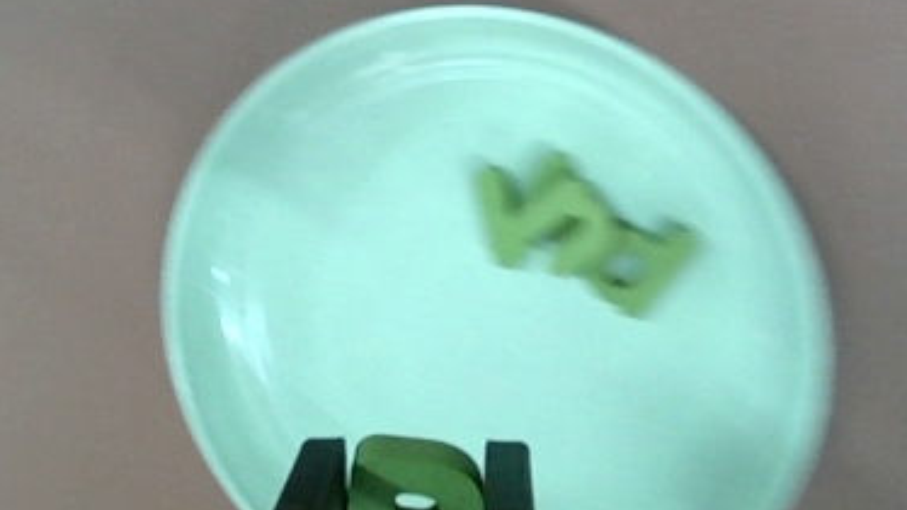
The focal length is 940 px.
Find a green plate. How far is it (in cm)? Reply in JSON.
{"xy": [343, 302], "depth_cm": 31.1}
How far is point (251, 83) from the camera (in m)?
0.310
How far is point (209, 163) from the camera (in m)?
0.288
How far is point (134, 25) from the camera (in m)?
0.316
